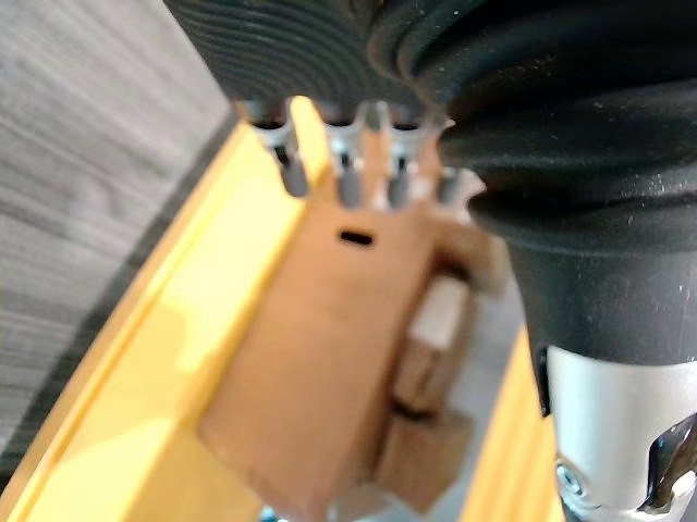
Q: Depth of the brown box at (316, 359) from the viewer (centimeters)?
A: 50.0 cm.
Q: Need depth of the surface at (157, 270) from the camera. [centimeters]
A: Close to 49.0 cm.
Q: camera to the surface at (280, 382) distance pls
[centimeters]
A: About 51.7 cm from the camera.
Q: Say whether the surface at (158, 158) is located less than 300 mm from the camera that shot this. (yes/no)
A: no
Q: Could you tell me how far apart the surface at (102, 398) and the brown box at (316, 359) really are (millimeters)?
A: About 291 mm.
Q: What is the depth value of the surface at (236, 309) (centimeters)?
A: Somewhere near 58.3 cm.
